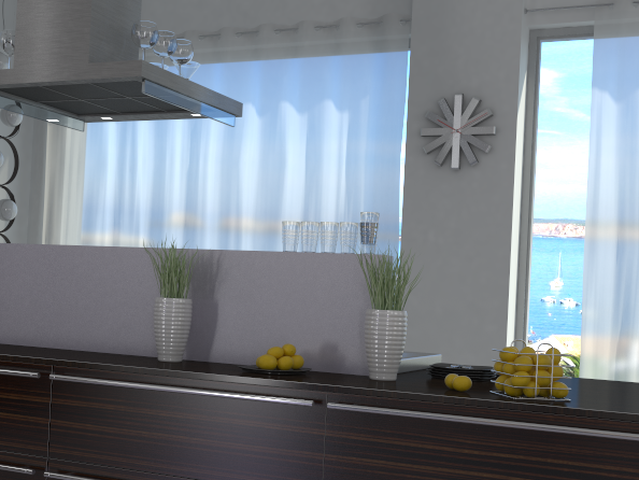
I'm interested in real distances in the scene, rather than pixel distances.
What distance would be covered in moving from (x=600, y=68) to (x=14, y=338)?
13.2 feet

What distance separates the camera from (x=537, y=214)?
253 inches

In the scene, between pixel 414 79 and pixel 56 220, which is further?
pixel 56 220

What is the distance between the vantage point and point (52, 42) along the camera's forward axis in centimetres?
427

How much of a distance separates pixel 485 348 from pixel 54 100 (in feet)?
10.3

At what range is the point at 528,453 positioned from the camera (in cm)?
277

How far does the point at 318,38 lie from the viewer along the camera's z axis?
6.95 meters

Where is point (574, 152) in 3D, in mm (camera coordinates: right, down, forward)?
(1683, -575, 6365)

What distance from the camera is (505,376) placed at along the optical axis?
3018 millimetres

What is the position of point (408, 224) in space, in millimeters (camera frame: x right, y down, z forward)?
(600, -104, 6491)

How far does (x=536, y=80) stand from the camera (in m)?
6.49

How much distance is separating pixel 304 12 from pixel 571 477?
5.03m

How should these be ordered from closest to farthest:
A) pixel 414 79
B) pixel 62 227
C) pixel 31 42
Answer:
1. pixel 31 42
2. pixel 414 79
3. pixel 62 227

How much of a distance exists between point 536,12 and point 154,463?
4363 millimetres

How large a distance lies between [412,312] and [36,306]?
2.98 meters

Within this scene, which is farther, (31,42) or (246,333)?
(31,42)

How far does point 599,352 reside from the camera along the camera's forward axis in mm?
6006

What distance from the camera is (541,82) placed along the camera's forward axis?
6491mm

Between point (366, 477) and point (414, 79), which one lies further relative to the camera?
point (414, 79)

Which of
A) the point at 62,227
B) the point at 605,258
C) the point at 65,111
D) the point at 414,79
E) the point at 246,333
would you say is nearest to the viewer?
the point at 246,333

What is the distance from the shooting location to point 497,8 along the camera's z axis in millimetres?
6363

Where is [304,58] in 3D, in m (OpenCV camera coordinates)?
(-0.11, -1.30, 6.94)

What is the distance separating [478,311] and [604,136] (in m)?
1.37
